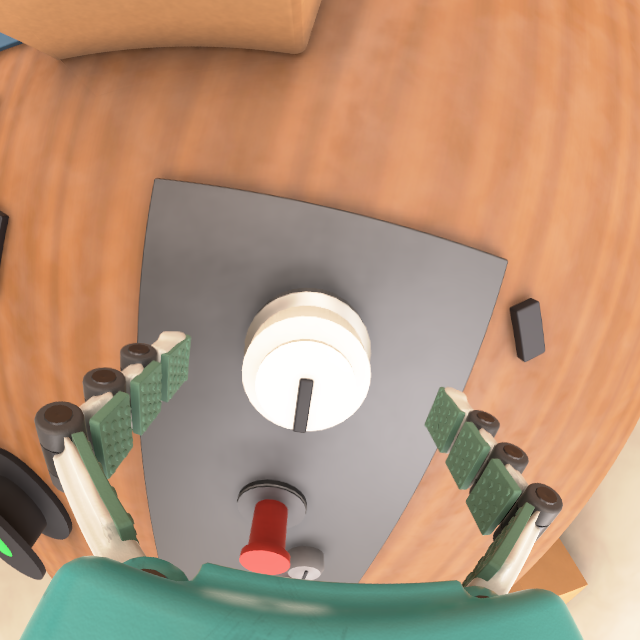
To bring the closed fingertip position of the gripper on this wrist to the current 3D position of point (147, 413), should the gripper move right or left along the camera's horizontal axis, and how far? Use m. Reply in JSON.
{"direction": "left", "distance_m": 0.058}

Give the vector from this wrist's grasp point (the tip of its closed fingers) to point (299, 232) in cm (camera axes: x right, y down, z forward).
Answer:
(-1.1, -8.8, 6.9)

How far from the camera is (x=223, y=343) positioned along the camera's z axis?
238mm

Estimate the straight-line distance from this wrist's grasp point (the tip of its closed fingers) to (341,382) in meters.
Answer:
0.036

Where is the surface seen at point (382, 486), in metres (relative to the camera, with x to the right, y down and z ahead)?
(0.059, 0.157, 0.282)

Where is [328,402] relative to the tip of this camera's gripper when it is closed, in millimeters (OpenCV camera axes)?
(7, 17, 36)

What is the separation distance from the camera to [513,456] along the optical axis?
0.096 m

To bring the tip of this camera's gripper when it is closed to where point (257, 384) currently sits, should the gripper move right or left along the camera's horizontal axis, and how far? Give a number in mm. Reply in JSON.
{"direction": "left", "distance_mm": 32}

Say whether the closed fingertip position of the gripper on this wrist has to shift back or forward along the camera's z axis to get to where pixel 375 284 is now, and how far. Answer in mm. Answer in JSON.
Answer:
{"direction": "forward", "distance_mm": 80}

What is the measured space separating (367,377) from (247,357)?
0.231 feet

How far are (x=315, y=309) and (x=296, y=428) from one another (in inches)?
2.78

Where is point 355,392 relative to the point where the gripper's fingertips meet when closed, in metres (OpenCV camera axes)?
(0.023, 0.012, 0.040)

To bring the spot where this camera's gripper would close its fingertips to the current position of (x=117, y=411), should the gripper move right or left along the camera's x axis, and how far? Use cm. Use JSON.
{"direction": "left", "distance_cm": 5.6}

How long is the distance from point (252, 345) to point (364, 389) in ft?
0.230

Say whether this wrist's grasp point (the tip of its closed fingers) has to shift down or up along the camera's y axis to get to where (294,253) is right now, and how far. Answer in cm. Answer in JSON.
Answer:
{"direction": "up", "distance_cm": 7.4}

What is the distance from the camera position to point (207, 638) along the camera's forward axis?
2.4 centimetres

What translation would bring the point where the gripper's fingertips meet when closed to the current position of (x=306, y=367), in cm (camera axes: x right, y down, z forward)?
(-0.5, -0.4, 3.0)

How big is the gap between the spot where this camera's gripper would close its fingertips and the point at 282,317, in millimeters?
54

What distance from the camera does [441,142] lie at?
0.208 metres

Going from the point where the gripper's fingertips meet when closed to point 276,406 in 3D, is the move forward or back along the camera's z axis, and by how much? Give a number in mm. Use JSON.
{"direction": "forward", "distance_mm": 37}
